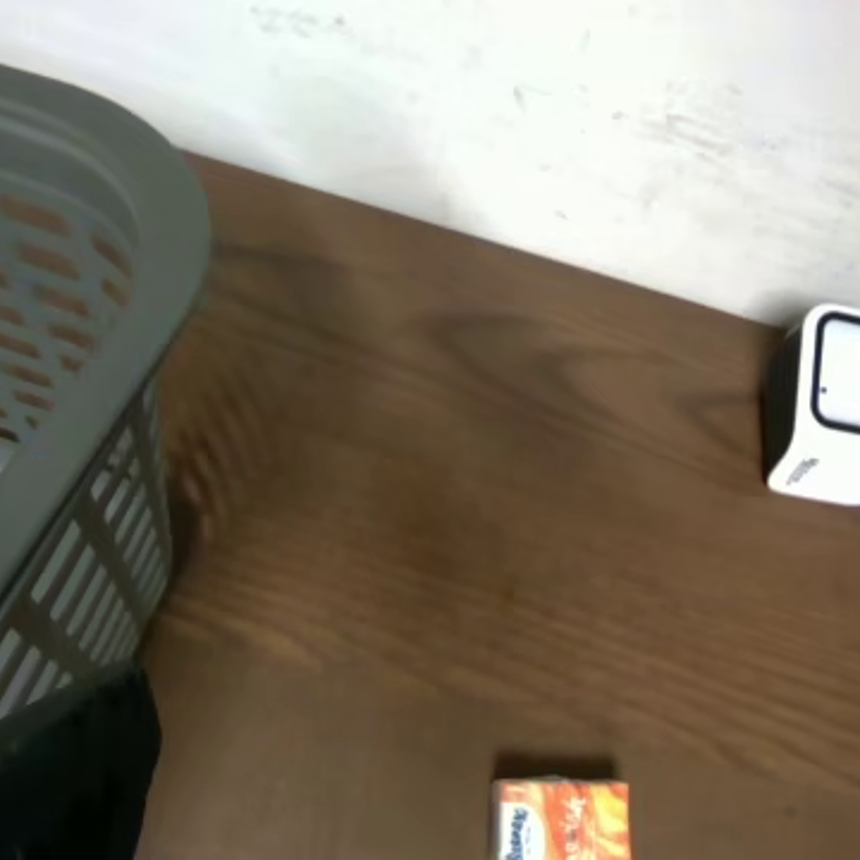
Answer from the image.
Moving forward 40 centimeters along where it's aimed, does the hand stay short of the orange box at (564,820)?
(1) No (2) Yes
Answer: (1)
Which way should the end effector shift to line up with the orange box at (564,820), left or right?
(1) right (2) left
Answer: (1)
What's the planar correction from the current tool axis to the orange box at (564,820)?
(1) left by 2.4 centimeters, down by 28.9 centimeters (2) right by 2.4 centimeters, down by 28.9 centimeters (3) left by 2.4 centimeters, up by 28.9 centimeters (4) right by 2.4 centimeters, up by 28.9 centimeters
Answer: (2)
